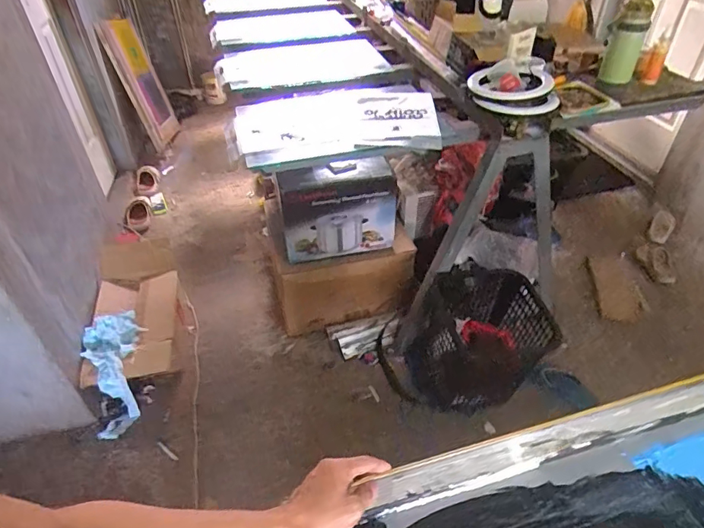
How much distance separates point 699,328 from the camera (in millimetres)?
1864

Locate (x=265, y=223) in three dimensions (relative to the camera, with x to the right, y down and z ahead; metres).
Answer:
(-0.428, -0.197, 2.308)

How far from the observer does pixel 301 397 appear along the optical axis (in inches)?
68.36

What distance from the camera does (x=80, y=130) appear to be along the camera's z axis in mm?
2169

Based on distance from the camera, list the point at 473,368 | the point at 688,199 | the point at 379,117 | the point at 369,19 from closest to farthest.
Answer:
the point at 379,117, the point at 473,368, the point at 369,19, the point at 688,199

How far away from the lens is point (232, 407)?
1.68 metres

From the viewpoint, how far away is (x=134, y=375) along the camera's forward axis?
153.2 centimetres

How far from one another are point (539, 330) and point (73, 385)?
1529 millimetres

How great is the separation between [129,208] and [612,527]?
239.8 cm

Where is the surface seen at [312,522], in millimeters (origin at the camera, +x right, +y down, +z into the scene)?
(-42, 273, 493)

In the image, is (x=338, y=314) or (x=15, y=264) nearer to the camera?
(x=15, y=264)

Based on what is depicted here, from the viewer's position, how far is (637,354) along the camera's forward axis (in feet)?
6.09

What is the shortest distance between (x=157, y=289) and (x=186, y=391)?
17.41 inches

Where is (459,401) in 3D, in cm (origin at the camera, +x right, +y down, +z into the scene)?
(37.0, 47.4, 161.6)

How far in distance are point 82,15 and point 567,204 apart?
2.68 m

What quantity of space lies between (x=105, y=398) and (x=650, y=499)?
1525mm

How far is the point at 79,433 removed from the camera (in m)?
1.56

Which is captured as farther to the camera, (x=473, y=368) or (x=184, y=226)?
(x=184, y=226)

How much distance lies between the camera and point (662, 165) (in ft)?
7.93

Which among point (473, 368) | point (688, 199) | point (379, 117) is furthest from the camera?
point (688, 199)

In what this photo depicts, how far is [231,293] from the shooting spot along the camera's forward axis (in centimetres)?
209.7

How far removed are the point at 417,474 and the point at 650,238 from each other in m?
2.20

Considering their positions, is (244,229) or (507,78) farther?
(244,229)
